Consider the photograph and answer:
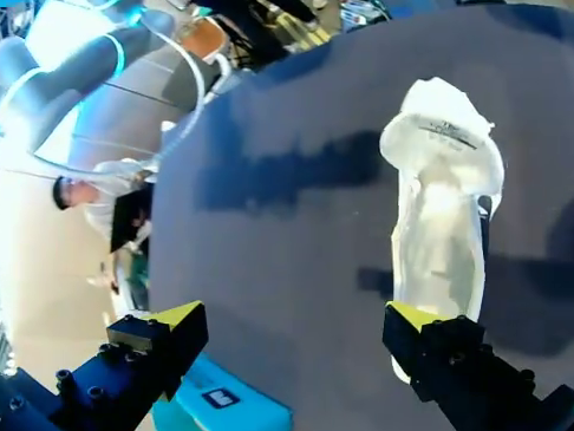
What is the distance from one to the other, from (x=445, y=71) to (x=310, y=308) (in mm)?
373

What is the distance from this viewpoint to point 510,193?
18.2cm

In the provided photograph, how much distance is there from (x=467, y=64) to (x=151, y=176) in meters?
1.585

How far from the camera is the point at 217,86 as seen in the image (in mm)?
1238

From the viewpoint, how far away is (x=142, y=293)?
139.3 centimetres

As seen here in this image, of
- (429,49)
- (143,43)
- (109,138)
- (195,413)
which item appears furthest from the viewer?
(109,138)

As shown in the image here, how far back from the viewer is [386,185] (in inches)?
11.10

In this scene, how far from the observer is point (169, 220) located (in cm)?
67.9

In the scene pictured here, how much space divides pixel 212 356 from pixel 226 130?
50.8cm

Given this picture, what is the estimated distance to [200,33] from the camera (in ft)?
4.134

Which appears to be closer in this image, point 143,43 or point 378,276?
point 378,276

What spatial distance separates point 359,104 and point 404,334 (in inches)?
12.35

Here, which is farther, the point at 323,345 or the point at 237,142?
the point at 237,142

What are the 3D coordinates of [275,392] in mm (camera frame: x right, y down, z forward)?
(-23, 307, 354)

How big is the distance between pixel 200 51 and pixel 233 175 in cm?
138.4

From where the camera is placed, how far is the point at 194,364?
1.474 feet

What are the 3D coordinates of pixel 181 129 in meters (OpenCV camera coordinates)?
(-0.335, -0.269, 0.705)

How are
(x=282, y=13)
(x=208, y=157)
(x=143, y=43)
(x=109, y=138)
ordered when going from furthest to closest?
(x=282, y=13) → (x=109, y=138) → (x=208, y=157) → (x=143, y=43)

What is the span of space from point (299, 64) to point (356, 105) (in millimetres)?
167

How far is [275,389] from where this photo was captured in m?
0.356

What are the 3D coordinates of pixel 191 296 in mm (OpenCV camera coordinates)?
(-231, 197, 552)

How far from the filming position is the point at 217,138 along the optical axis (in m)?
0.547

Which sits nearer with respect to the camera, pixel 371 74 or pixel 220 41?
pixel 371 74
